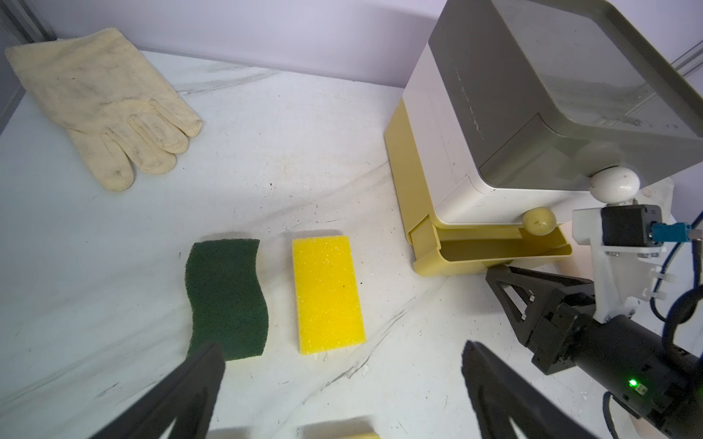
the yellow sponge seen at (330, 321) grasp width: 6.7cm
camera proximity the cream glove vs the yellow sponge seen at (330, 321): The yellow sponge
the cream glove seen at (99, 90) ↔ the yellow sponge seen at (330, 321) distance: 40.4cm
